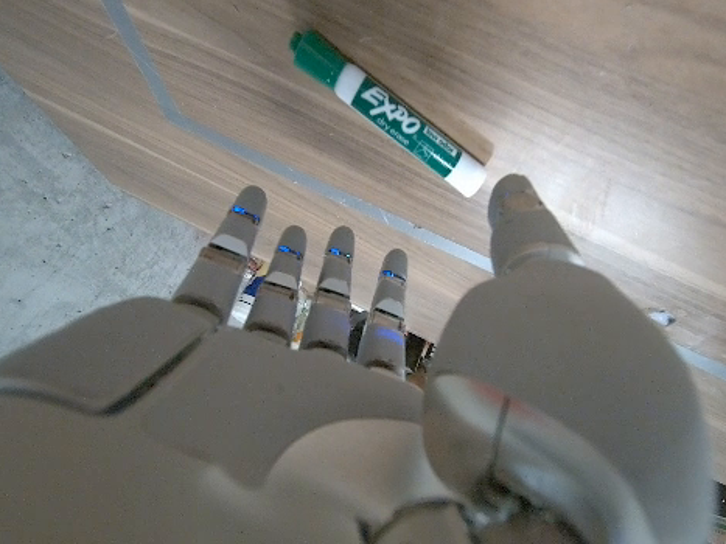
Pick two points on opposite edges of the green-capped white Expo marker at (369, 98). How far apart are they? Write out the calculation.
True size ~ 12.2 cm
Edges: (292, 37), (479, 186)
Size in the image = sqrt((479 - 292)**2 + (186 - 37)**2) = 239 px
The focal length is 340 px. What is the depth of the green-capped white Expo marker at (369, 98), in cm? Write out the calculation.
Distance from the camera = focal length * true size / size in the image = 340 * 12.2 / 239 = 17.4 cm
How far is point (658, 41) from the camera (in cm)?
12.3
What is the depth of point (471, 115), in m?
0.179
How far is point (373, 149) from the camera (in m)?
0.228
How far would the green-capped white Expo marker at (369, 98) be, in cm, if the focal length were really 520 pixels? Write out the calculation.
Distance from the camera = focal length * true size / size in the image = 520 * 12.2 / 239 = 26.5 cm
